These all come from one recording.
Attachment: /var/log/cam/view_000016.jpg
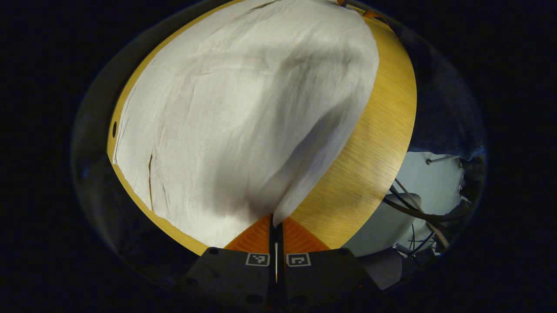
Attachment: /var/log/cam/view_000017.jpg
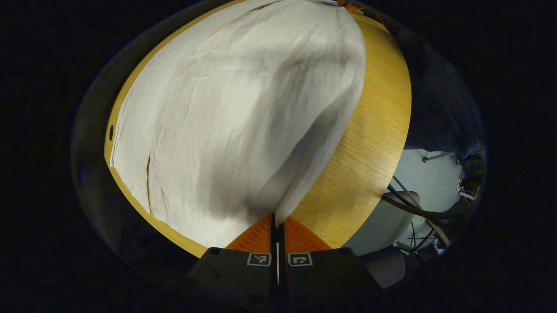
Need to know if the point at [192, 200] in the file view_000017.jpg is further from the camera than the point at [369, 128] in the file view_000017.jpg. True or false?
True.

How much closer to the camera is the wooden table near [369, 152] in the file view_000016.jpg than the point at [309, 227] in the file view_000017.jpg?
2.5 cm.

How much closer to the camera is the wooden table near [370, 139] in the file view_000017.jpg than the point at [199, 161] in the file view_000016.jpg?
2.1 cm.

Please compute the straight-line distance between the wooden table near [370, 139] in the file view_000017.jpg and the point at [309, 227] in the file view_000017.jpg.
13.6 cm.

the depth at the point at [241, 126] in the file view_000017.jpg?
13.3 cm.

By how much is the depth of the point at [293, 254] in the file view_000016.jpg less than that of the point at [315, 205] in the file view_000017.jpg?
8.0 cm.

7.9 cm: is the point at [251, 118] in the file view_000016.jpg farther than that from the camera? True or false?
True.

